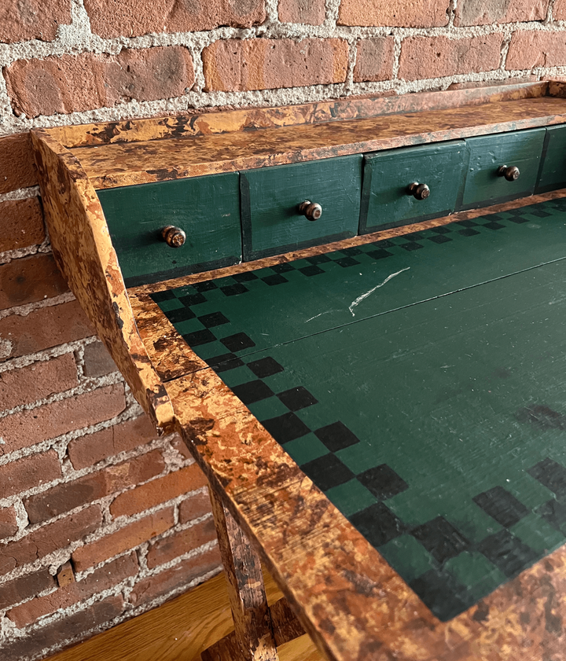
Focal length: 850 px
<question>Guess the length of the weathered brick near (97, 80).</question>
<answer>0.187 meters</answer>
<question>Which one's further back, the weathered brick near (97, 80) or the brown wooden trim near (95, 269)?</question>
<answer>the weathered brick</answer>
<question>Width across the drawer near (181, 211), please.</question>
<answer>0.126 meters</answer>
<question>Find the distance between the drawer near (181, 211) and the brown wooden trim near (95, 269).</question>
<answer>0.133 meters</answer>
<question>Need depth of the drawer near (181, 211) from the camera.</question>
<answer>0.818 meters</answer>
